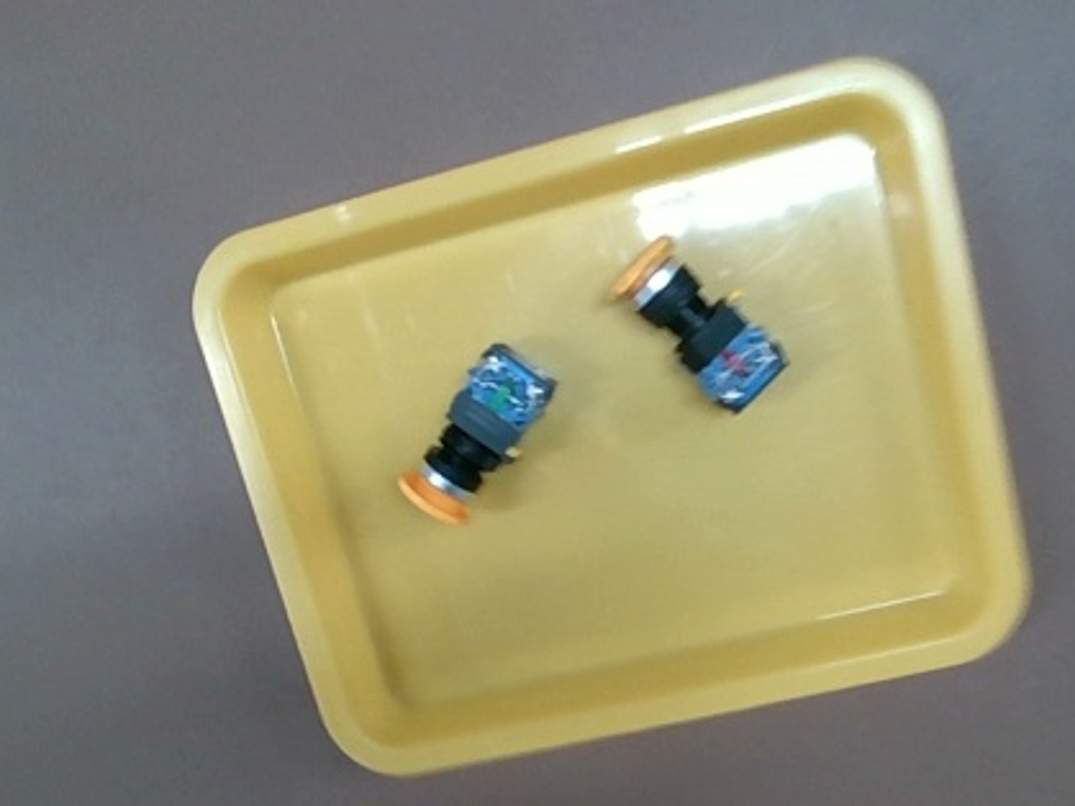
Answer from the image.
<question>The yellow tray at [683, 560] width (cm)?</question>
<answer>32.9</answer>
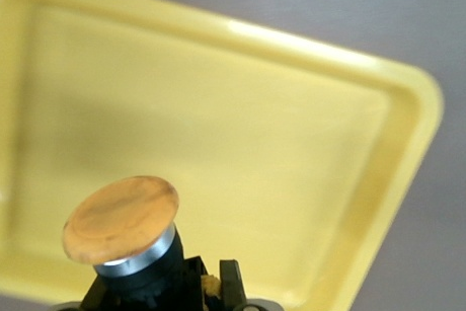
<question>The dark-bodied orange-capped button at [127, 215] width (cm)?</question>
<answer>3.7</answer>
